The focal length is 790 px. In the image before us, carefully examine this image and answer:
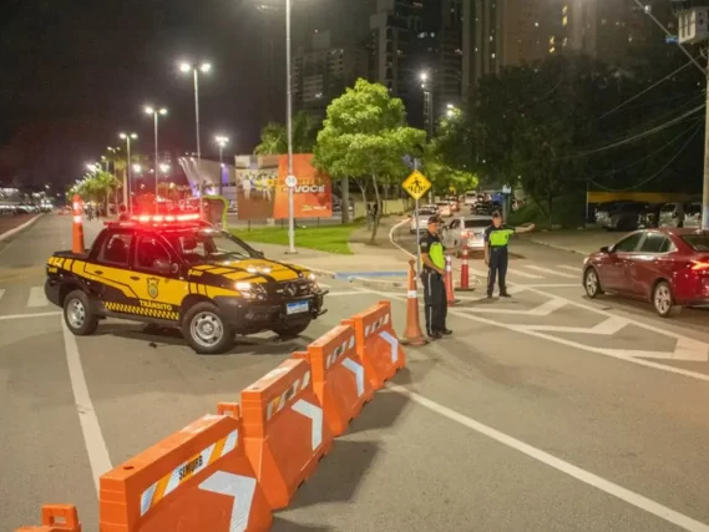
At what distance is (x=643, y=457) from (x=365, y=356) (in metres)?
3.12

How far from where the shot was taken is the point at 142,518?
3.53 metres

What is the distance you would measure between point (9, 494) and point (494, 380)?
5.38 metres

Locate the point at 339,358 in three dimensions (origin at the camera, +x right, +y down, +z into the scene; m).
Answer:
(-0.14, 0.86, 7.41)

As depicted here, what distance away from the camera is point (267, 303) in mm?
10693

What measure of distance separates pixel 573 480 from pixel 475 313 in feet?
29.8

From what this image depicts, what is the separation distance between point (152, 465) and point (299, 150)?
6110 cm

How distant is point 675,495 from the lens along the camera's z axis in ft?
18.3

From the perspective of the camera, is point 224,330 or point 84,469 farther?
point 224,330

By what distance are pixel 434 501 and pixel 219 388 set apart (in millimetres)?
4127

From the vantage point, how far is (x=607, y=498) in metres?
5.50

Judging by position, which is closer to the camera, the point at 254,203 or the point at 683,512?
the point at 683,512

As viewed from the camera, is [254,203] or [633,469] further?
[254,203]

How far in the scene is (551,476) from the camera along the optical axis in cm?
595

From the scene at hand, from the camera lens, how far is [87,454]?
673 centimetres

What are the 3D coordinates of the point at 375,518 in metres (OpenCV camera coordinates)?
(0.14, 1.66, 5.21)

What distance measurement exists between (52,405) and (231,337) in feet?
9.61

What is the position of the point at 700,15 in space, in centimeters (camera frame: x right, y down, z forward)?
(846, -612, 1925)

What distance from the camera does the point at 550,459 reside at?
637 centimetres

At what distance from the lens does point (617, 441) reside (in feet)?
22.4

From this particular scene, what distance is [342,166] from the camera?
119 ft

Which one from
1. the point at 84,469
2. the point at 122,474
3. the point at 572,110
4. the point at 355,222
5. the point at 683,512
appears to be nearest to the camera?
the point at 122,474

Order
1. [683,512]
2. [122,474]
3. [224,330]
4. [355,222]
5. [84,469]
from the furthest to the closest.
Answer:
[355,222]
[224,330]
[84,469]
[683,512]
[122,474]
